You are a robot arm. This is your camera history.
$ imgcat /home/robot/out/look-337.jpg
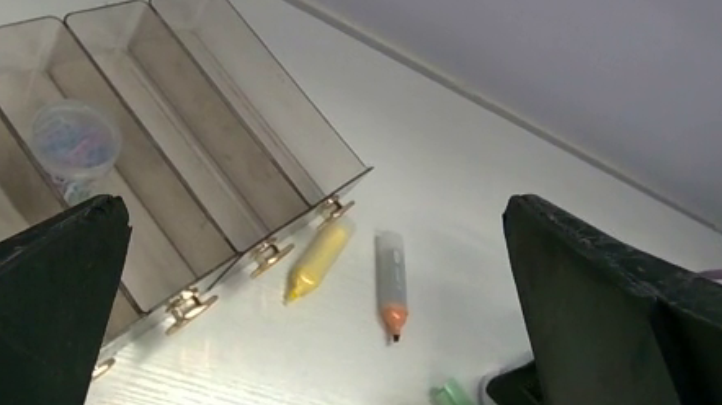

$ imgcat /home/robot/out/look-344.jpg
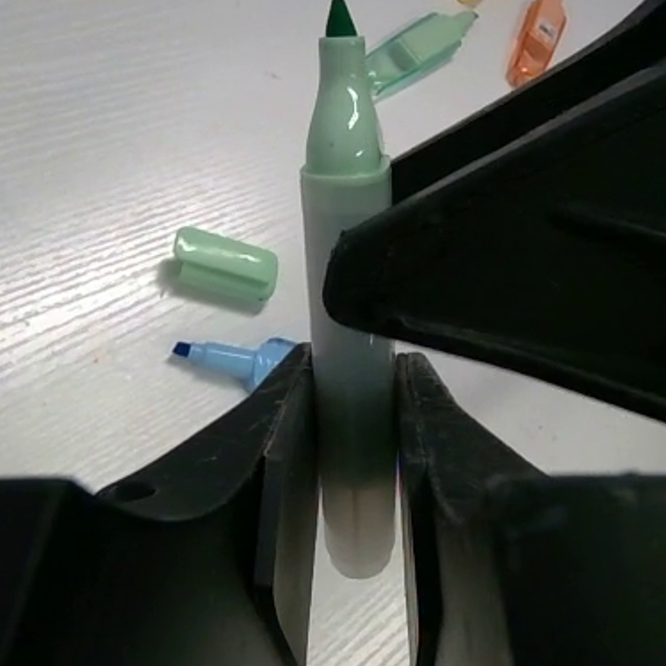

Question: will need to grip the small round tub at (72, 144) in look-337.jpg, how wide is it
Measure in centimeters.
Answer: Close to 5.7 centimeters.

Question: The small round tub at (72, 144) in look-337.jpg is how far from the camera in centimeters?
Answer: Roughly 42.4 centimeters from the viewpoint.

